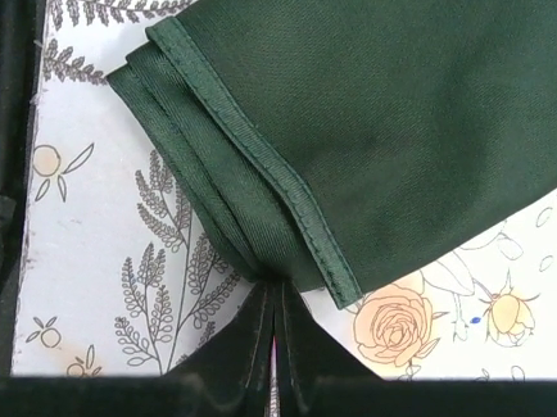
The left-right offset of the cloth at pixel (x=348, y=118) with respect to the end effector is 0.02 m right.
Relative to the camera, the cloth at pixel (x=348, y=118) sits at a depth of 0.13 m.
